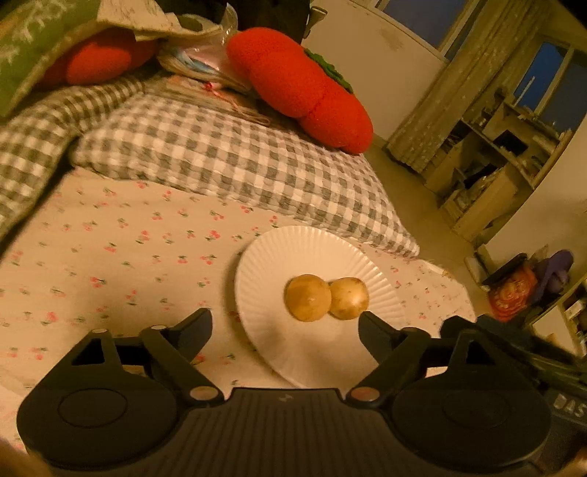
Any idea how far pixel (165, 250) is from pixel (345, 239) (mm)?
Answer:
278 mm.
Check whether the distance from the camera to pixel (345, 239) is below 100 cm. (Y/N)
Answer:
Y.
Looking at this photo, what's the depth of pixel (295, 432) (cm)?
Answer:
4.8 cm.
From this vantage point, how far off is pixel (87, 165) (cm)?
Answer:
30.0 cm.
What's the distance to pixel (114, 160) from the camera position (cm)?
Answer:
30.3 cm.
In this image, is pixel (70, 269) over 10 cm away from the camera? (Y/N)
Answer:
Y.
